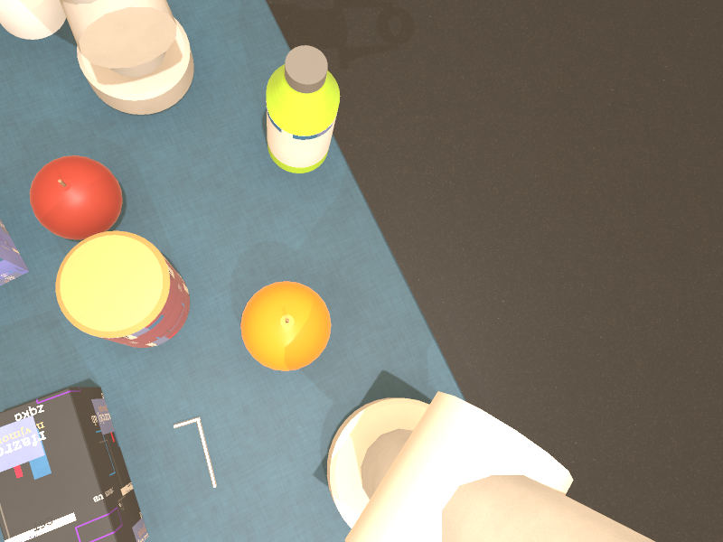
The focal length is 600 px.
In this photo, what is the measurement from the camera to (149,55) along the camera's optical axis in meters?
0.47

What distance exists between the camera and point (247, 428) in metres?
0.50

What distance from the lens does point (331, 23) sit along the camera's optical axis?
134.9cm

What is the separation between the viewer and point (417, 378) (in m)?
0.53

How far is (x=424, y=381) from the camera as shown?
53.0cm

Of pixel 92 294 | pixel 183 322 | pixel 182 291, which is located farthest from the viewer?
pixel 183 322

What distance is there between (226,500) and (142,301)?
0.631 feet

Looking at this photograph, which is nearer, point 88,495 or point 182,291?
point 88,495

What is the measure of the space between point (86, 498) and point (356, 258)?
282 millimetres

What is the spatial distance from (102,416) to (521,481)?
0.33 meters

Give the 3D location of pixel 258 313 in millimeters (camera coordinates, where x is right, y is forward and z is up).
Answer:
(-80, 460, -33)

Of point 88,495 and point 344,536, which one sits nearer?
point 88,495

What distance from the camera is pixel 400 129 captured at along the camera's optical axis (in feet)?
4.34

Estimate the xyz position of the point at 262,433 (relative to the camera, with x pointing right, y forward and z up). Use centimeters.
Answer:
(-8.3, 50.2, -13.7)

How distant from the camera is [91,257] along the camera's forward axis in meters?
0.40

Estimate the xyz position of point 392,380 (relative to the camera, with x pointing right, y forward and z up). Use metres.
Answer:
(0.028, 0.526, -0.097)

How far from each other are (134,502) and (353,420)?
183 mm

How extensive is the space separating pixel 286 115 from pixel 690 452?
1.24m

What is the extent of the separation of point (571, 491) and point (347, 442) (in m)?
0.93

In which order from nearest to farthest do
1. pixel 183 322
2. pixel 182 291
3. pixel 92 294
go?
pixel 92 294 → pixel 182 291 → pixel 183 322

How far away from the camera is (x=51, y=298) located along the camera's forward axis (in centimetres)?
49.8

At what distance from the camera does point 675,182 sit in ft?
4.59

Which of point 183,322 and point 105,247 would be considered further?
point 183,322
